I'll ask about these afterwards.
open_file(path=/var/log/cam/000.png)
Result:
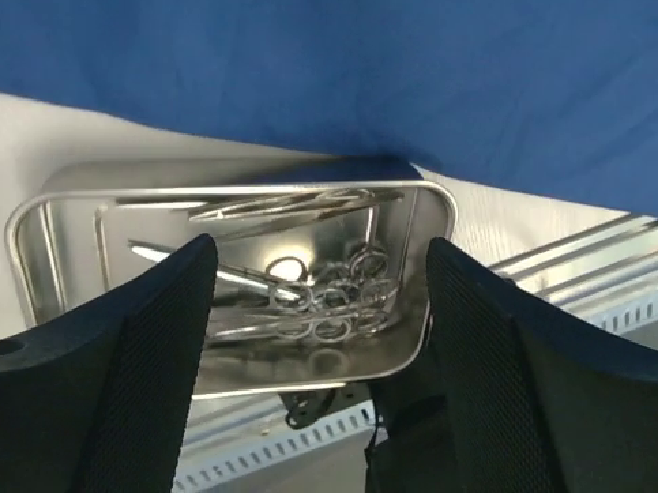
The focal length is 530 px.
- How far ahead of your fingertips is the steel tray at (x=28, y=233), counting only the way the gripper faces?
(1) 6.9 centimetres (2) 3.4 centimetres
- 1
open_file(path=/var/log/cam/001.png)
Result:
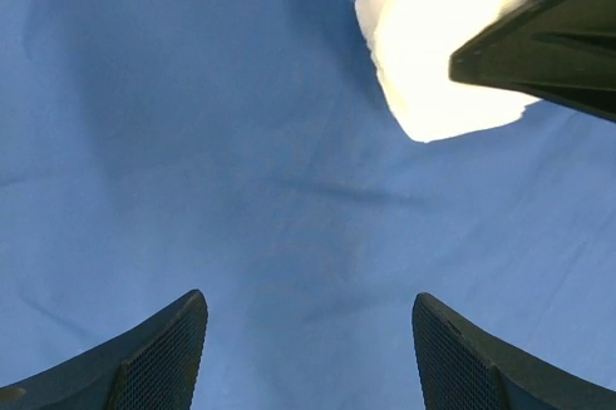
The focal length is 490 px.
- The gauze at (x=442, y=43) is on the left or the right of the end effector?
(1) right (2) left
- 1
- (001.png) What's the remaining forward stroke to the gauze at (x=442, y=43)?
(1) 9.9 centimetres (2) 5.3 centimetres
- 1
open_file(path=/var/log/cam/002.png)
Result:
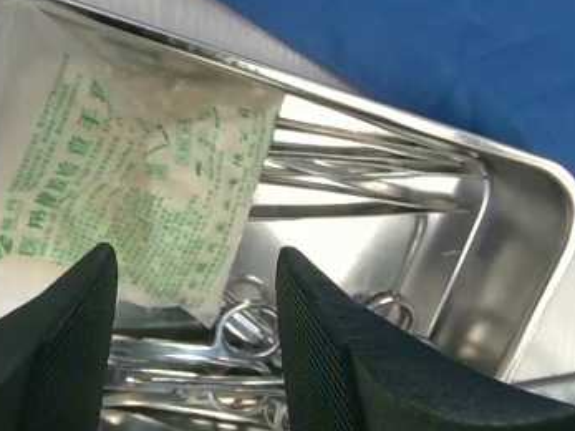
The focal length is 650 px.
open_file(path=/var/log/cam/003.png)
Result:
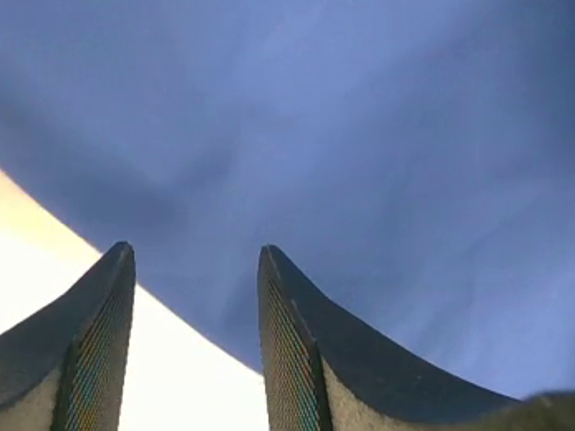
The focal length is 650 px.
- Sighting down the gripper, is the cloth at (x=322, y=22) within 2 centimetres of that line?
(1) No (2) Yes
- 1
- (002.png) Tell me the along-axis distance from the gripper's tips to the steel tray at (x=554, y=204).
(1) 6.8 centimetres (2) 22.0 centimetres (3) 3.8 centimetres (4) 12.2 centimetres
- 1
